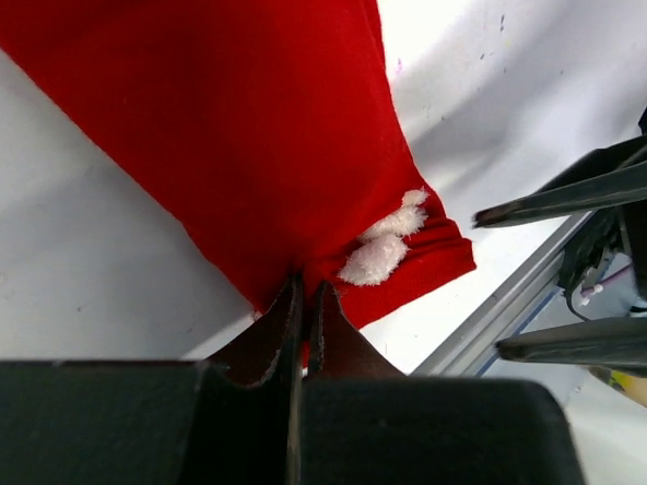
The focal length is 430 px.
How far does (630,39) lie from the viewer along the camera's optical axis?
26.8cm

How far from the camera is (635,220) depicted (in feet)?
0.516

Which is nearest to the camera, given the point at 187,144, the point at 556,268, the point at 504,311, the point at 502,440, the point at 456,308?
the point at 502,440

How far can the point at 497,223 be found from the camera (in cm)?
12.4

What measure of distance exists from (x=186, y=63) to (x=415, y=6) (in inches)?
3.48

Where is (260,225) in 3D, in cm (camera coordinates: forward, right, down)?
(12.5, -1.8, -0.5)

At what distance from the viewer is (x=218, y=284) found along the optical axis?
0.458 feet

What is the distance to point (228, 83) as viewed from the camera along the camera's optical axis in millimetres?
100

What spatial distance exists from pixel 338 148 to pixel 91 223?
0.067 m

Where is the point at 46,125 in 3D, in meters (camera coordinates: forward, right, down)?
(0.091, -0.059, -0.025)

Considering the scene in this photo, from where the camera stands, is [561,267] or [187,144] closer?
[187,144]

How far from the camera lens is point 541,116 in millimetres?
233

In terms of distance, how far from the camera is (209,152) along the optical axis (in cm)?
10.8

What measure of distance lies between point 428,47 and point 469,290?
0.527 feet

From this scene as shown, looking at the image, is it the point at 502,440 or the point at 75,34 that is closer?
the point at 502,440

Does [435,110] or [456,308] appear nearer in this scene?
[435,110]

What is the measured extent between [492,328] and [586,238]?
0.118 m

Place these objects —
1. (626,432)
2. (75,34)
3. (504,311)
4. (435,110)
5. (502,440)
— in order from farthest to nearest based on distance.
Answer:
(626,432) > (504,311) > (435,110) > (75,34) > (502,440)

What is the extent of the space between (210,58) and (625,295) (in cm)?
74.6

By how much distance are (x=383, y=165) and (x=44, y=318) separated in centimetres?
10.3

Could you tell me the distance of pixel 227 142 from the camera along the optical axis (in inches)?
4.25

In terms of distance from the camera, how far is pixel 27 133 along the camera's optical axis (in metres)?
0.090

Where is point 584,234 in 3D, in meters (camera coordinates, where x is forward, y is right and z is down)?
(0.353, 0.219, -0.007)
